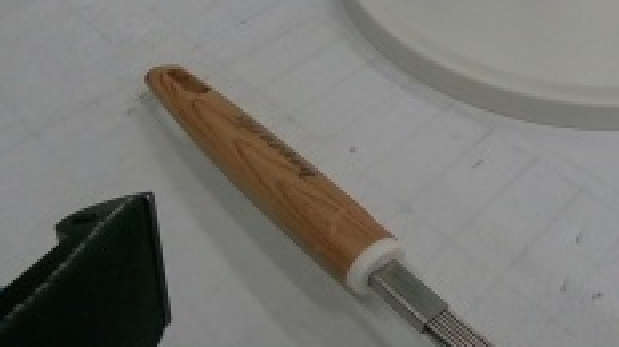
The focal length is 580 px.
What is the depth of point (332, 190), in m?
0.168
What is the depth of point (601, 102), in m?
0.209
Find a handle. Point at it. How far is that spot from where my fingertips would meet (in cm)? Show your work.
Where the fingertips would meet: pixel (421, 222), depth ≈ 11.2 cm
Handle: pixel (310, 209), depth ≈ 16.3 cm
Forward = object depth - fingertip depth = 16.3 - 11.2 = 5.1 cm
Right of the fingertips ≈ -2.7 cm
Down from the fingertips ≈ -0.1 cm
Total distance = √(forward² + right² + down²) = √(5.1² + (-2.7)² + (-0.1)²) = 5.8 cm
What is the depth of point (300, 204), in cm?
16.5
